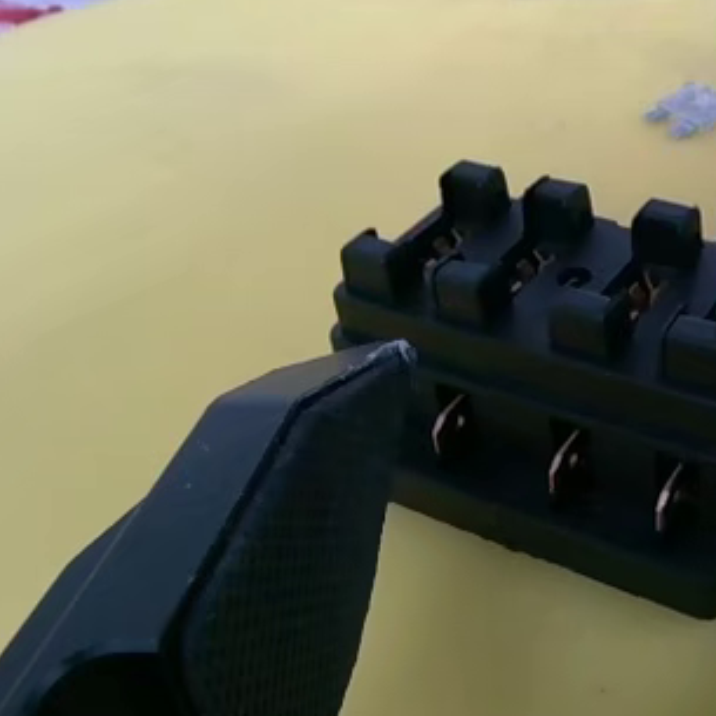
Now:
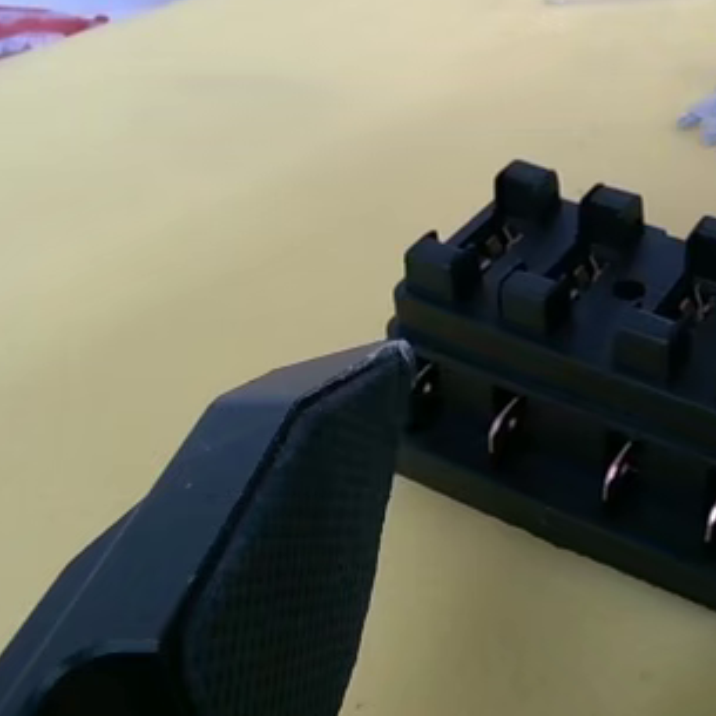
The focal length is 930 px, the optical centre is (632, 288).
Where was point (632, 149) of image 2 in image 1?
[598, 143]
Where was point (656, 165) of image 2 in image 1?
[623, 160]
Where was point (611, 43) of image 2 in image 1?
[579, 34]
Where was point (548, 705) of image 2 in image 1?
out of view
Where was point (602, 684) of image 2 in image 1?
[561, 694]
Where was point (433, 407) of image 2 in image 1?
hidden
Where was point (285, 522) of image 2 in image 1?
on the gripper
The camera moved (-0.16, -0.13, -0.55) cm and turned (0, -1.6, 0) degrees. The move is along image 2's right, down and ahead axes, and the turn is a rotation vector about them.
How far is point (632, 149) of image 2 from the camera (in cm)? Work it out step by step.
In image 1: (598, 143)
Lens distortion: small
With the camera's turn undone = (598, 143) rotated by (0, 1.6, 0) degrees = (624, 143)
Parallax in x = 624 − 632 = -8 px, too small to triangulate
Depth ≈ 23.4 cm
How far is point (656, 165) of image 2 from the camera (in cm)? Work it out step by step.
In image 1: (623, 160)
Lens distortion: small
With the camera's turn undone = (623, 160) rotated by (0, 1.6, 0) degrees = (649, 160)
Parallax in x = 649 − 656 = -7 px, too small to triangulate
Depth ≈ 22.5 cm
